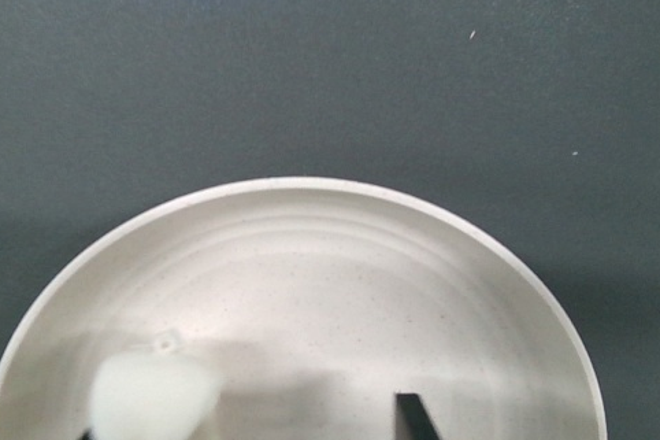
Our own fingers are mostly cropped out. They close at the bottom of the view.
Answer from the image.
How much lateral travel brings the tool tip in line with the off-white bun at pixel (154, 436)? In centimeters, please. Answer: 2.8 to the left
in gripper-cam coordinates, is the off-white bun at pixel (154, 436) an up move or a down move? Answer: up
